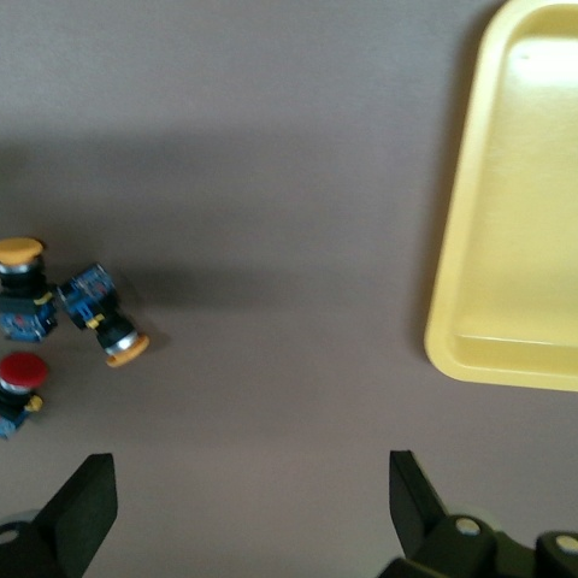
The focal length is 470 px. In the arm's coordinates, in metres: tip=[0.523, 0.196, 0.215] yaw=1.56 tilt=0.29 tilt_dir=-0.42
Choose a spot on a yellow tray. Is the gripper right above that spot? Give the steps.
Yellow tray: at (549, 295)
Spot straight below the gripper: (298, 265)
Gap right in the picture ≈ 0.193 m
Gap up in the picture ≈ -0.022 m
Picture right, in the arm's axes = (cos(yaw), sin(yaw)) = (cos(1.56), sin(1.56)) = (0.011, 1.000)
Picture up, in the arm's axes = (-sin(yaw), cos(yaw)) = (-1.000, 0.011)
Move = gap right * picture right + gap up * picture up = 0.193 * (0.011, 1.000) + (-0.022) * (-1.000, 0.011) = (0.024, 0.193) m
New position = tip + move = (0.523, 0.196) + (0.024, 0.193) = (0.547, 0.389) m
Distance to move = sqrt(0.024^2 + 0.193^2) = 0.194 m
Lined up (within 0.02 m)? 0.194 >= 0.02, so no
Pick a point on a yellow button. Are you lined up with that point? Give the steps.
Yellow button: at (11, 252)
Spot straight below the gripper: (298, 265)
Gap right in the picture ≈ -0.212 m
Gap up in the picture ≈ 0.016 m
Picture right, in the arm's axes = (cos(yaw), sin(yaw)) = (cos(1.56), sin(1.56)) = (0.011, 1.000)
Picture up, in the arm's axes = (-sin(yaw), cos(yaw)) = (-1.000, 0.011)
Move = gap right * picture right + gap up * picture up = -0.212 * (0.011, 1.000) + 0.016 * (-1.000, 0.011) = (-0.018, -0.212) m
New position = tip + move = (0.523, 0.196) + (-0.018, -0.212) = (0.505, -0.016) m
Distance to move = sqrt((-0.018)^2 + (-0.212)^2) = 0.213 m
Lined up (within 0.02 m)? 0.213 >= 0.02, so no
